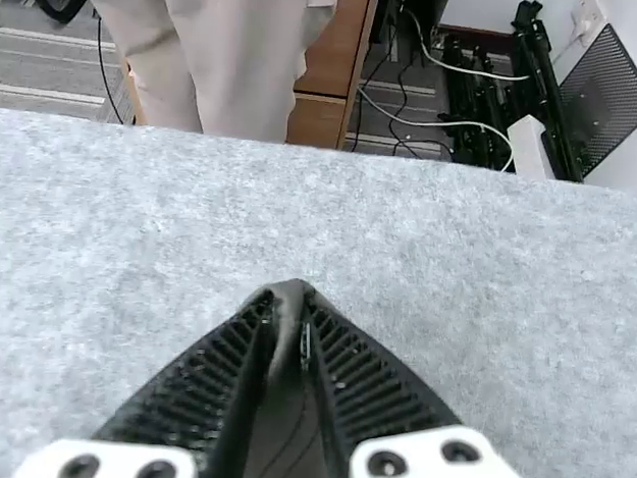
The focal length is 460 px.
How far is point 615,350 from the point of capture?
235 millimetres

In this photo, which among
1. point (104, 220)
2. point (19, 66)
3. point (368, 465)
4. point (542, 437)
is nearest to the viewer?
point (368, 465)

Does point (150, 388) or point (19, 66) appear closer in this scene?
point (150, 388)

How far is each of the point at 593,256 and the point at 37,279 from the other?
0.298 m

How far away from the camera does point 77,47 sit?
1427 millimetres

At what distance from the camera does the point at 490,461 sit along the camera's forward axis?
0.238 ft

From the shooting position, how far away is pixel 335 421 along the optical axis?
8.8 cm

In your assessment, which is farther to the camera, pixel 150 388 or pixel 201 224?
pixel 201 224

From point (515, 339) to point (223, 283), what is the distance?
0.496 ft

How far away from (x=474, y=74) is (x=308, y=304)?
1.425 metres

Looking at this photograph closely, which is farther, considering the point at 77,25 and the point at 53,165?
the point at 77,25

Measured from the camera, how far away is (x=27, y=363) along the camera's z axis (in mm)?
217

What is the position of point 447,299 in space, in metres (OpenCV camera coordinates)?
(0.068, 0.032, 0.246)

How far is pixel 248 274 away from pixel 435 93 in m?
1.340

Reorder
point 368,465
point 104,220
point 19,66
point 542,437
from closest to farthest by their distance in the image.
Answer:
point 368,465
point 542,437
point 104,220
point 19,66

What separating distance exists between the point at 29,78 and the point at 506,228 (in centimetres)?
152.1

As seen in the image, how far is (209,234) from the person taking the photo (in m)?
0.257

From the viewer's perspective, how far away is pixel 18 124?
286 mm

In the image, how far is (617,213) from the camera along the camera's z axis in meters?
0.276

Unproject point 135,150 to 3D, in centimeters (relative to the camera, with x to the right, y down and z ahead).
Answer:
(-11.3, -5.4, 28.3)

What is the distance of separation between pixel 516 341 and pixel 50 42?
1.664 metres

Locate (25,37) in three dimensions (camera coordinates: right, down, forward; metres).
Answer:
(-0.926, -0.639, 1.440)

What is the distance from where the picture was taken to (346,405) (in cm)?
9.1
